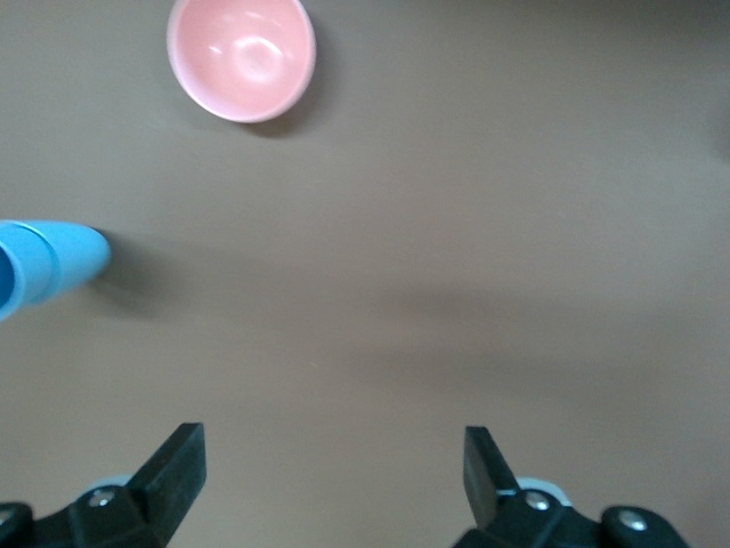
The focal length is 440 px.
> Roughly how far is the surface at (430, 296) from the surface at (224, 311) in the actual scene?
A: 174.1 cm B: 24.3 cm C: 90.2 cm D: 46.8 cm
B
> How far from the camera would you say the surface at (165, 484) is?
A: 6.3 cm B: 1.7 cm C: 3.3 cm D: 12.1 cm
D
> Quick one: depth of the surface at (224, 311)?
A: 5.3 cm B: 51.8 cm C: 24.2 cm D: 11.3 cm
B
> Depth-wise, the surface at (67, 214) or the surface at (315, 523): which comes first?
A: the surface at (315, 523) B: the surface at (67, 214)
B
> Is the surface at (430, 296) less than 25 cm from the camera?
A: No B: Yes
A
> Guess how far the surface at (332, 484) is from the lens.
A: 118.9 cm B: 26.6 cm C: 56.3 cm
C
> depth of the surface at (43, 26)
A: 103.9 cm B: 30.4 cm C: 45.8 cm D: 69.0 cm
C
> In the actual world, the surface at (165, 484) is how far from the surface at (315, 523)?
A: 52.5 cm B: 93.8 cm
A
